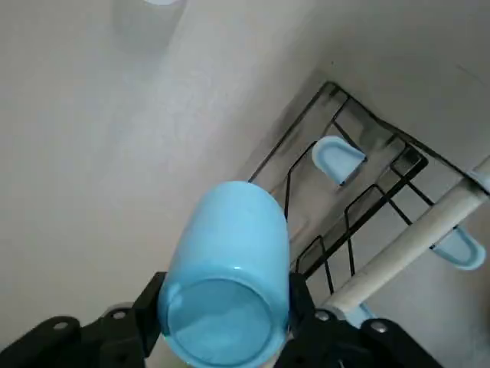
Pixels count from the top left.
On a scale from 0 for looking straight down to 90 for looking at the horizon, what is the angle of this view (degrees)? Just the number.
21
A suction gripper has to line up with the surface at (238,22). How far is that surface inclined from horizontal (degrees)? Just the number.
0
